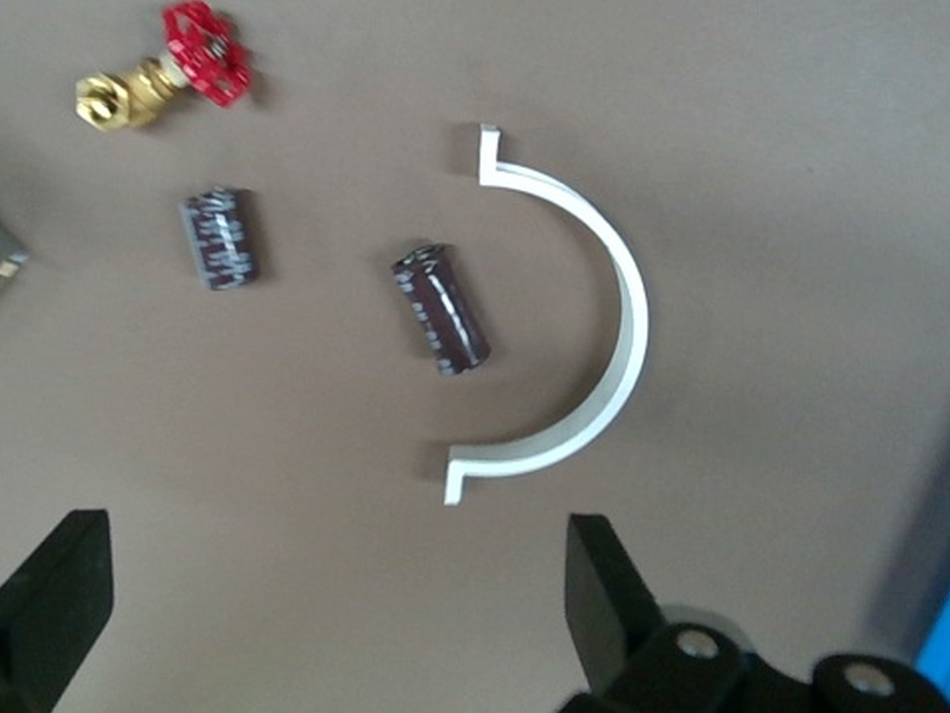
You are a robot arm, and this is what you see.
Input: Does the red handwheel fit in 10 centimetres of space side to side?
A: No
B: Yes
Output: B
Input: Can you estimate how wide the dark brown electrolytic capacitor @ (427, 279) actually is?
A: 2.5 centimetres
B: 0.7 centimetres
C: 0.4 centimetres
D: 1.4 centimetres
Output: A
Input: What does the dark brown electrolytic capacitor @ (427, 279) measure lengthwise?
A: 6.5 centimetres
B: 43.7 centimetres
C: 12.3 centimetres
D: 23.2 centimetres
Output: A
